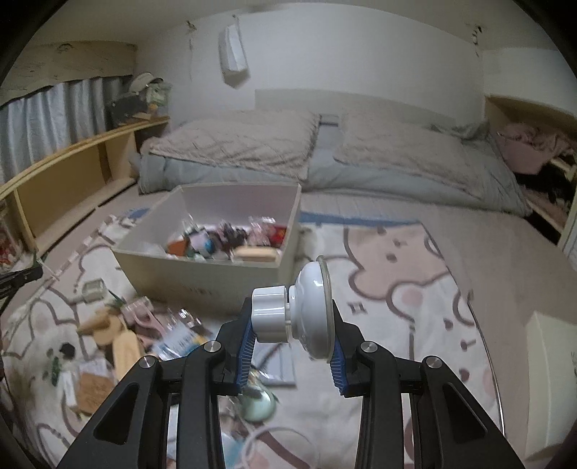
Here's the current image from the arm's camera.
Compute the depth of the surface at (164, 129) in camera coordinates.
Answer:
1.102 m.
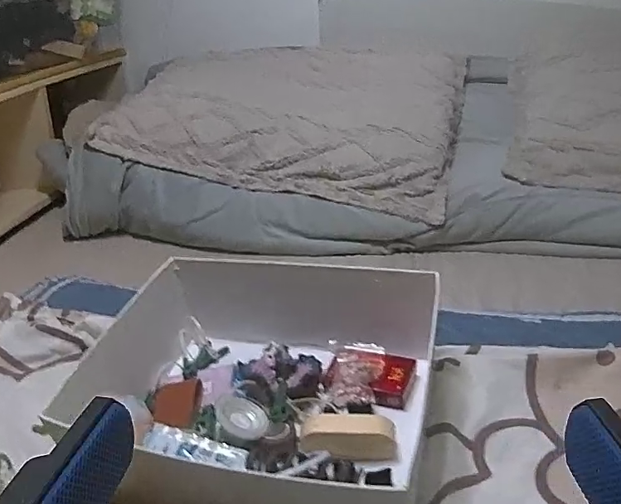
Compute the depth of the surface at (94, 482) in camera coordinates.
Answer:
0.088 m.
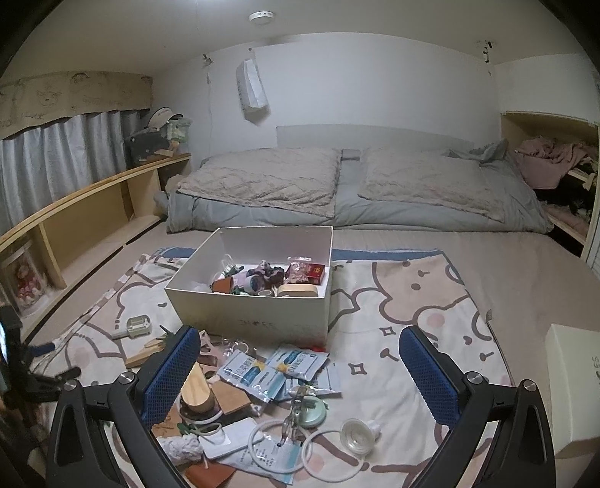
Compute the depth of the surface at (282, 196) in camera coordinates.
Answer:
0.924 m.
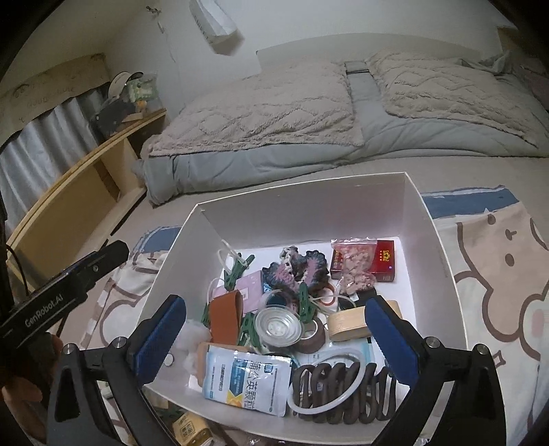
Compute the depth of the surface at (274, 180) in camera coordinates.
Answer:
0.581 m.
